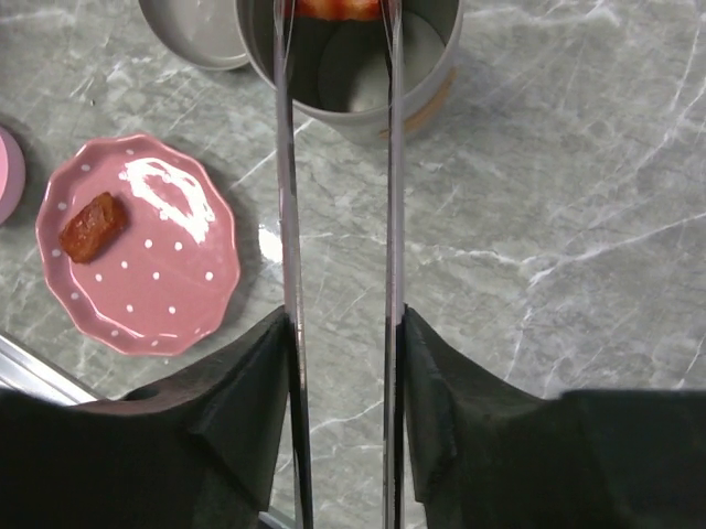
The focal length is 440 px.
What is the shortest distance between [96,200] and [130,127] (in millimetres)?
71

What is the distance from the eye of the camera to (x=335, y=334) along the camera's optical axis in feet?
1.254

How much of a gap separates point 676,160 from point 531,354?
0.597ft

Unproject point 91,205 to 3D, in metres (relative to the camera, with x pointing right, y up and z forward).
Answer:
(-0.235, 0.049, 0.373)

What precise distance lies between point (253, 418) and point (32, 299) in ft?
1.480

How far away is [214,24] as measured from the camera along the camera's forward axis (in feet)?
1.160

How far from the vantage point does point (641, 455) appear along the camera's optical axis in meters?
0.031

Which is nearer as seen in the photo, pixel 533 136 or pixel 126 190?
pixel 533 136

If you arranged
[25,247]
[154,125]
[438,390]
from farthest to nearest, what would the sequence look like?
[25,247], [154,125], [438,390]

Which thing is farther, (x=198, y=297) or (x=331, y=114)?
(x=198, y=297)

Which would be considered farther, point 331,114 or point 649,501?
point 331,114

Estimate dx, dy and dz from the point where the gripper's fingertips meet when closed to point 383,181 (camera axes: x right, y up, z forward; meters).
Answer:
(0.023, 0.084, 0.205)

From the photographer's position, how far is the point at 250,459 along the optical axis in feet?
0.311

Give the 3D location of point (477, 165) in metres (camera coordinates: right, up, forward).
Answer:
(0.091, 0.076, 0.340)

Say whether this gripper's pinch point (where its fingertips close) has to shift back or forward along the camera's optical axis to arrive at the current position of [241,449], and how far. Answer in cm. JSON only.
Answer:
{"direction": "back", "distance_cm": 6.2}

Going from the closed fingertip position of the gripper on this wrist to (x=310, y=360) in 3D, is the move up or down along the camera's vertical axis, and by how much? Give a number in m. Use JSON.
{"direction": "down", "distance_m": 0.070}

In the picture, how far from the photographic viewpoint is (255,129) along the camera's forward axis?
0.364 meters

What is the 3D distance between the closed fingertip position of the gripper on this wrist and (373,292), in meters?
0.222

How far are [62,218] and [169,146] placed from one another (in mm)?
135

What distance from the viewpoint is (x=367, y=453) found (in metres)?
0.396

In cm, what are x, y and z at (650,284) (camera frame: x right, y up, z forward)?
(22.5, -1.8, 33.4)

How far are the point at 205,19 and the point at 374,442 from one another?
393 millimetres

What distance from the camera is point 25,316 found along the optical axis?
1.424 feet

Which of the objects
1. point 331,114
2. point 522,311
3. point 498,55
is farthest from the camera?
point 522,311

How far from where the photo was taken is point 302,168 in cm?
36.3

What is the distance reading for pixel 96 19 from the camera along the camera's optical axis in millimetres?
371

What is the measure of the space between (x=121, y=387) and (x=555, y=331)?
409mm
